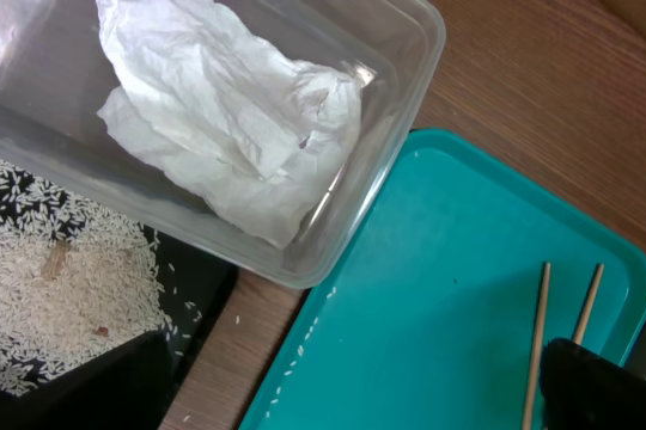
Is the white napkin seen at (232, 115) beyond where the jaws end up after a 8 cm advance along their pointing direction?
yep
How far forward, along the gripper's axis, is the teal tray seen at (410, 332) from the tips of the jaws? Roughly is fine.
Looks like 19 cm.
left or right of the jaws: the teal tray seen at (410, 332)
Going by the photo, right.
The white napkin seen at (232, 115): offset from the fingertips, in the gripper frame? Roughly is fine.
It's 8 cm to the left, 2 cm up and 18 cm forward in the gripper's frame.
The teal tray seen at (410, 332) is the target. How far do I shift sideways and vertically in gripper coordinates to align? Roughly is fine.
The alignment correction needed for the teal tray seen at (410, 332) in the tool frame is 5 cm to the right and 17 cm down.
